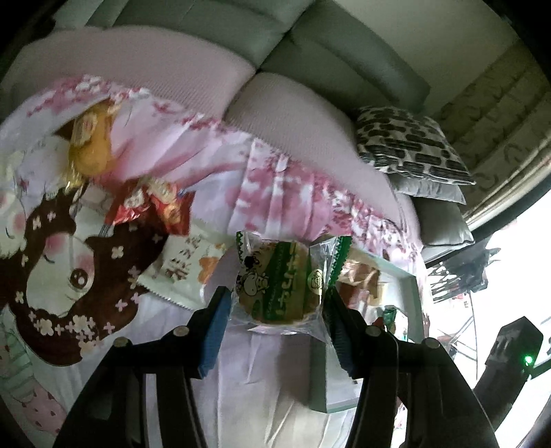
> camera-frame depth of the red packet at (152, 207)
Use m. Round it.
It's about 0.16 m away.
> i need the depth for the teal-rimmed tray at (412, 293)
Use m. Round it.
Approximately 0.39 m.
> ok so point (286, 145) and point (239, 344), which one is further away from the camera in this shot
Point (286, 145), by depth.
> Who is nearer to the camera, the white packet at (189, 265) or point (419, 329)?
Pretty sure it's the white packet at (189, 265).
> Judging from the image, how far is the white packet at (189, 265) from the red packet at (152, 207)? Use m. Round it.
It comes to 0.06 m.
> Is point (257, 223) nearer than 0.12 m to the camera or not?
No
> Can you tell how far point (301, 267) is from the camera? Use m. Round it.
I'd estimate 0.11 m.
